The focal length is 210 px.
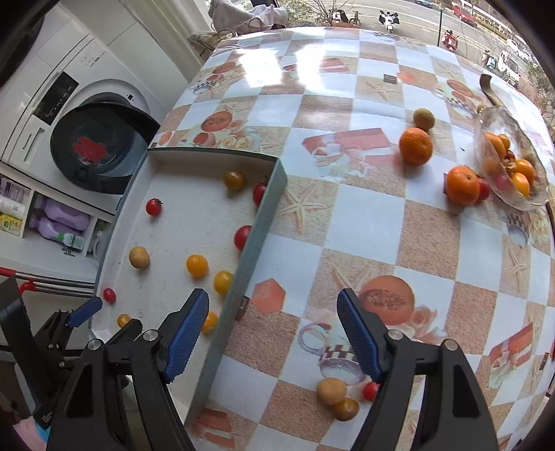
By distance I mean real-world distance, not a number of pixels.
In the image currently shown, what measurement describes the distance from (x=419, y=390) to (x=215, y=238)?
25.3cm

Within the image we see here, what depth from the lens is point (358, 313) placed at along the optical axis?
0.280 feet

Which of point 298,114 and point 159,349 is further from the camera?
point 298,114

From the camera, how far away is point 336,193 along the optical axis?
0.191m

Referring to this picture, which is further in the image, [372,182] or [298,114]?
[298,114]

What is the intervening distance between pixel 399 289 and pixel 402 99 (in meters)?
0.231

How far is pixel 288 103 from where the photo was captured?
0.779 feet

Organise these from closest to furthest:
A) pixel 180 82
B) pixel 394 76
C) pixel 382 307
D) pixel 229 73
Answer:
pixel 382 307, pixel 394 76, pixel 229 73, pixel 180 82

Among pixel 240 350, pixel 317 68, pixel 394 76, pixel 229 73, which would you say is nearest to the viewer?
pixel 240 350

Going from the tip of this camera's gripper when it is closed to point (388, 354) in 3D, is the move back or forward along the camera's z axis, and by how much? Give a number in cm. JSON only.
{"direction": "back", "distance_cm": 6.6}

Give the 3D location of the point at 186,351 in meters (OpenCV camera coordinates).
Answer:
(-0.037, 0.049, 0.077)

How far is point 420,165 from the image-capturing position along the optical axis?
0.162 m

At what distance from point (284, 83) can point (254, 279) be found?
0.270 meters

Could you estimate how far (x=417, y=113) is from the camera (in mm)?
164

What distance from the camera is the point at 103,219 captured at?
2.526 feet

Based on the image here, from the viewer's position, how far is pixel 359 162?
0.628ft

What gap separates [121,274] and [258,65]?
1.333 feet

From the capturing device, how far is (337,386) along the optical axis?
5.26 inches

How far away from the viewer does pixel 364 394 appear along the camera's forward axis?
0.132 m

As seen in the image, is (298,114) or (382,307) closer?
(382,307)

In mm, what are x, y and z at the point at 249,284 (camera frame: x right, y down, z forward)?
(-21, 44, 195)

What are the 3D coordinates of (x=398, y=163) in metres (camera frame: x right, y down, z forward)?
(0.127, -0.074, 0.179)

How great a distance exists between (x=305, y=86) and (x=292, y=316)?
11.23 inches

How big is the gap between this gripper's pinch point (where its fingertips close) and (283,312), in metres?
0.058

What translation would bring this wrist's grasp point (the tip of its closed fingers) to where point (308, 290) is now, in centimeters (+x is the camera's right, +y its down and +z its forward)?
(3.0, 0.9, 4.8)

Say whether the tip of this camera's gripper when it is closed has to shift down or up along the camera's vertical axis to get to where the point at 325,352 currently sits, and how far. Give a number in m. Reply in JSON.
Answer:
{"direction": "down", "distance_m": 0.062}

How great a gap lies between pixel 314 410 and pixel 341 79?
0.390m
